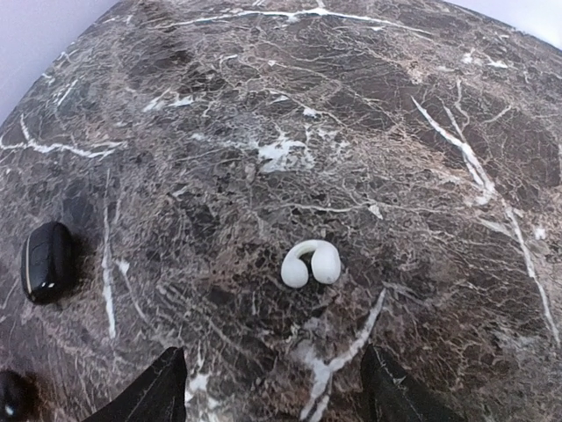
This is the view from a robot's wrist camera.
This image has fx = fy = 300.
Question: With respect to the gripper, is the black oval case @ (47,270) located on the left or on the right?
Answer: left

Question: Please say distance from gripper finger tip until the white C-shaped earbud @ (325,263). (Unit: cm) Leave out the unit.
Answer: 5.0

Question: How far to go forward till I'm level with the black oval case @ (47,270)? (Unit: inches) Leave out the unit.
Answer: 2.1

